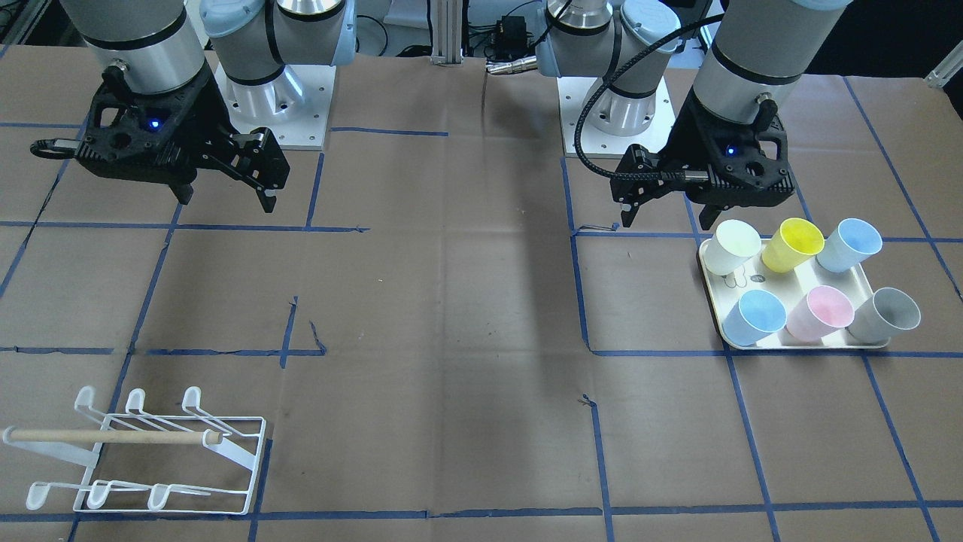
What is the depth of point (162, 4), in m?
0.374
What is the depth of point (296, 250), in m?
0.938
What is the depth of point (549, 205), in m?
1.015
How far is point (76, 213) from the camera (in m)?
0.955
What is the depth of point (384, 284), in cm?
90.8
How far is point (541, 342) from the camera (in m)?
0.871
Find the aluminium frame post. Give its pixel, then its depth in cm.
(446, 15), 109.0 cm
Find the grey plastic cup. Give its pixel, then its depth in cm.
(889, 312), 88.1 cm
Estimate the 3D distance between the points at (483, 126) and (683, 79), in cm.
49.7
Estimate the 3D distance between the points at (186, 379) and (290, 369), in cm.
15.7
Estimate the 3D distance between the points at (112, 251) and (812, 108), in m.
1.463
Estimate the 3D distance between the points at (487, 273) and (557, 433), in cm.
29.9
